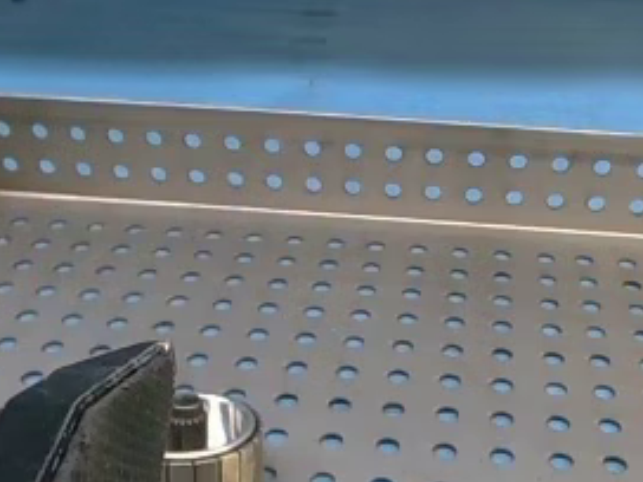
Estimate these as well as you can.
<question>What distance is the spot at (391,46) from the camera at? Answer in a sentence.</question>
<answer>It's 50.7 cm away.</answer>
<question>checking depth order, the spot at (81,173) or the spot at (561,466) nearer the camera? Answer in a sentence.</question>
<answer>The spot at (561,466) sits closer.</answer>
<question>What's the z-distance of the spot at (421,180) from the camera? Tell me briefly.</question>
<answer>34.2 cm or so.</answer>
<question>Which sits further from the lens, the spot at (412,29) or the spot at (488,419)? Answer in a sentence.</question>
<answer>That would be the spot at (412,29).</answer>
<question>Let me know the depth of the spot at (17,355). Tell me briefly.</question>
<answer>Depth: 27.7 cm.</answer>
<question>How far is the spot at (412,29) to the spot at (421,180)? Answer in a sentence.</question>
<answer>That's roughly 21.2 cm.</answer>
